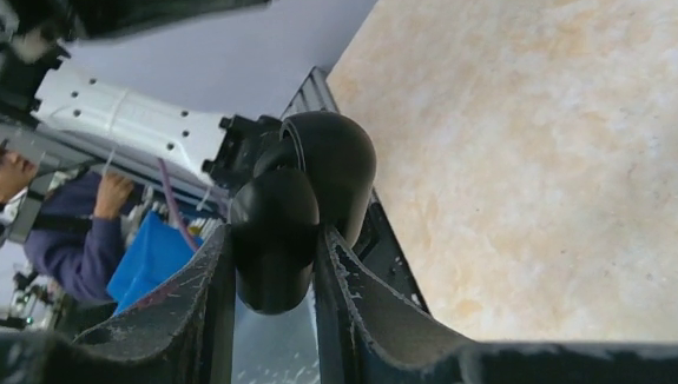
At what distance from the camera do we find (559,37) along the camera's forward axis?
395 mm

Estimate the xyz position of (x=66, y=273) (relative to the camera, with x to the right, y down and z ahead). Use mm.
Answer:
(-715, 216, 1285)

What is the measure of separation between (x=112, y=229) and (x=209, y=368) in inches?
51.18

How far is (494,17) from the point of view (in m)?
0.47

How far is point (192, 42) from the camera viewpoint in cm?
74.2

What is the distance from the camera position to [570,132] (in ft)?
1.17

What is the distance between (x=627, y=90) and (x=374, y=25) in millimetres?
408

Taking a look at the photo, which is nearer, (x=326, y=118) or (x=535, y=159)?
(x=326, y=118)

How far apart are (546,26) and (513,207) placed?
0.15 metres

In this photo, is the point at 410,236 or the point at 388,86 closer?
the point at 410,236

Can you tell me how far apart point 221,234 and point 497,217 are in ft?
0.95

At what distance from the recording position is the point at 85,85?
1.590 ft

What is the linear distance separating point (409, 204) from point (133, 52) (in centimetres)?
50.1

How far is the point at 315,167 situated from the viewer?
13.3 cm

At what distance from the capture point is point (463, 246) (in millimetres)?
400

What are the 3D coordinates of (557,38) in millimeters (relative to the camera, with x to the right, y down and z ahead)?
(165, -117, 396)

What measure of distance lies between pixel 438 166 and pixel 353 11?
40.1 centimetres

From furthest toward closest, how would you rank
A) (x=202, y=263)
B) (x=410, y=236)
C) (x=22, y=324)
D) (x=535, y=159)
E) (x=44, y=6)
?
(x=22, y=324) → (x=410, y=236) → (x=535, y=159) → (x=44, y=6) → (x=202, y=263)

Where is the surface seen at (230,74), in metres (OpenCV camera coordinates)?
(-0.172, -0.185, 0.786)

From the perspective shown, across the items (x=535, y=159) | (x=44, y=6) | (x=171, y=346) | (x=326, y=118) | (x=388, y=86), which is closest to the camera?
(x=171, y=346)

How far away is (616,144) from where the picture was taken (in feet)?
1.06

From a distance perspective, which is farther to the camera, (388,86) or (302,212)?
(388,86)

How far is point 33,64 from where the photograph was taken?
1.551 ft
